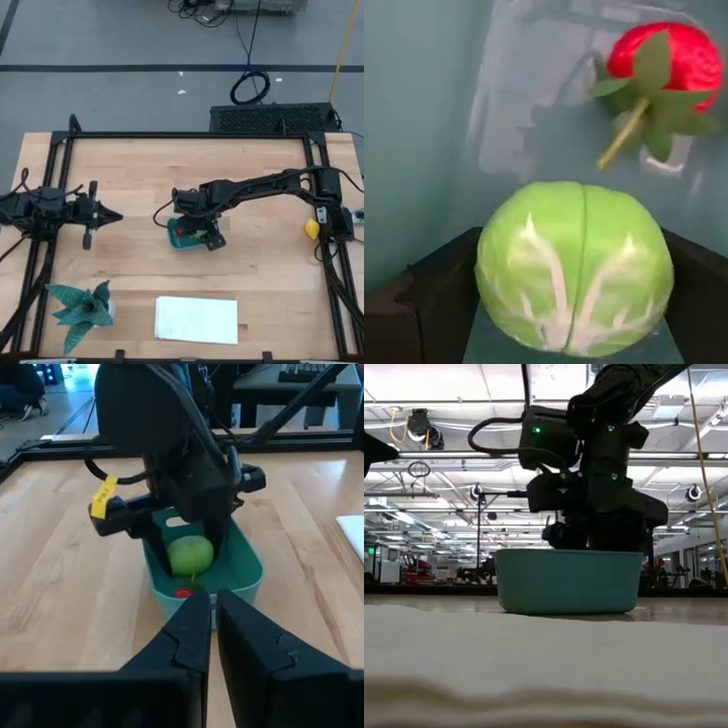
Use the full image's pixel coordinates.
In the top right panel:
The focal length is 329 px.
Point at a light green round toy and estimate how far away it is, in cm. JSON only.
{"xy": [573, 265], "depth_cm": 7.4}
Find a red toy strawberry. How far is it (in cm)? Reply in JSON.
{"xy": [667, 62], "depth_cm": 9.9}
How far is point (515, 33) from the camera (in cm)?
11.8
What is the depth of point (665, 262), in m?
0.080
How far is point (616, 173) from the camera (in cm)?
12.2
